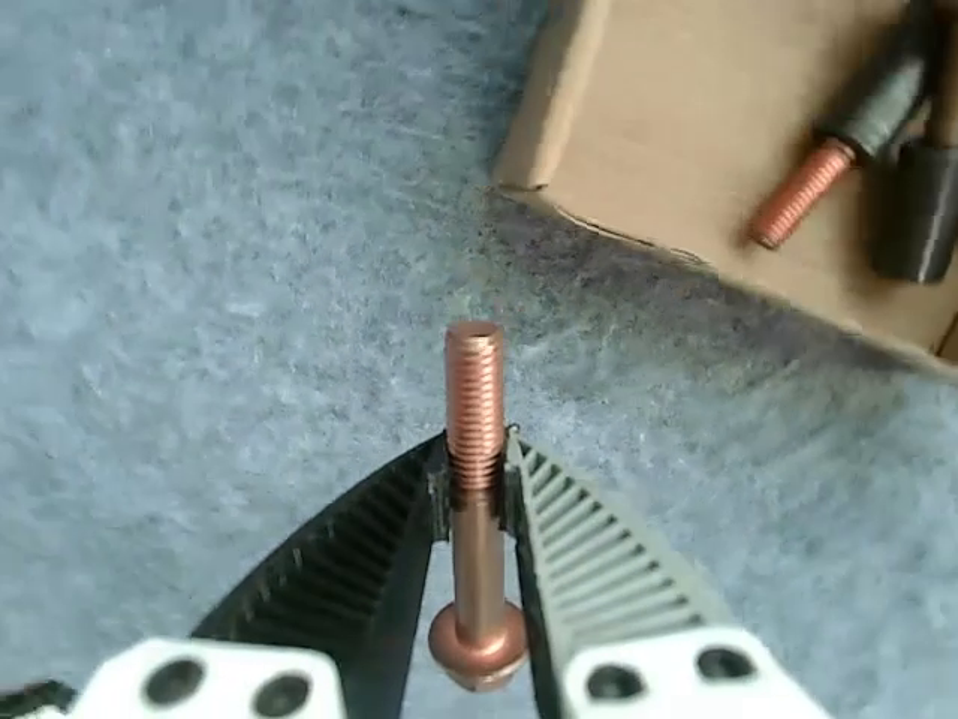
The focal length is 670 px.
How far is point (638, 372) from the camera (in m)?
0.20
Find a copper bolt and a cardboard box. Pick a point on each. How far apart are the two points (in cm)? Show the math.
Copper bolt: at (824, 168), depth: about 19.1 cm
Cardboard box: at (666, 111), depth: about 18.4 cm
Gap in the image plane: about 4.8 cm
Depth gap = 19.1 - 18.4 = 0.7 cm
Straight-line distance = sqrt(gap in the image plane^2 + depth gap^2) = sqrt(4.8^2 + 0.7^2) = 4.9 cm
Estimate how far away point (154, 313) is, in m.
0.18
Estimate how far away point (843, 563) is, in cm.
22.3
